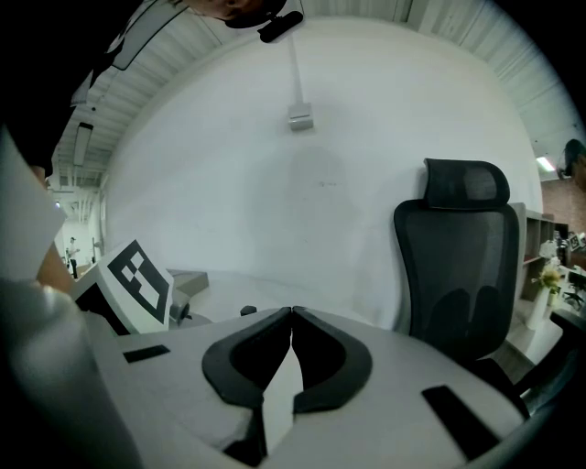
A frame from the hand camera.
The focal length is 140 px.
Seen from the camera, the spot at (362,161) lies at a depth of 0.406 m.
The spot at (380,202) sits 0.406 m from the camera.
The nearer to the camera, of the spot at (324,278) and the spot at (291,359), is the spot at (291,359).
